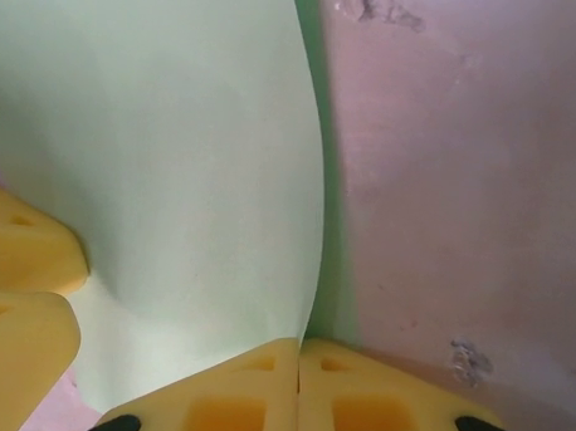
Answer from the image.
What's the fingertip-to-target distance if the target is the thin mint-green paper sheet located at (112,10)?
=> The gap is 71 mm.
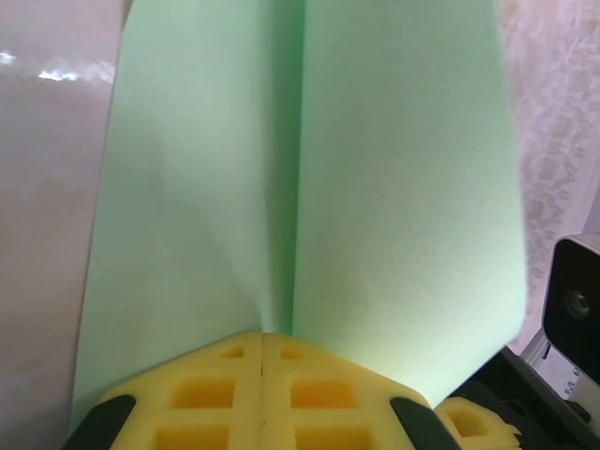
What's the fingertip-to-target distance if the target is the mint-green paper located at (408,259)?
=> The gap is 41 mm.
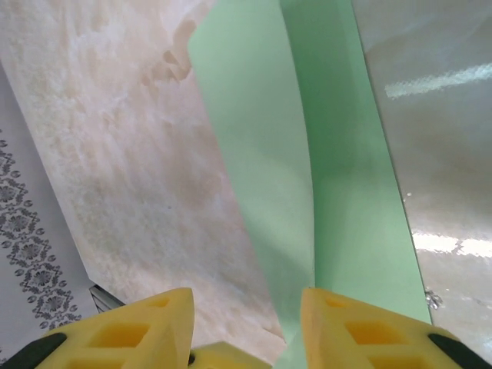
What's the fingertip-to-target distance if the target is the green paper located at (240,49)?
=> The gap is 116 mm.
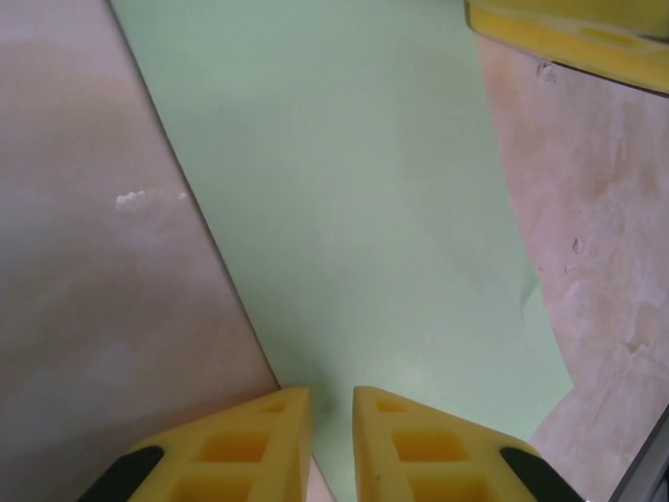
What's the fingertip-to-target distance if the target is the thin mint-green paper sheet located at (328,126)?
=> The gap is 63 mm.
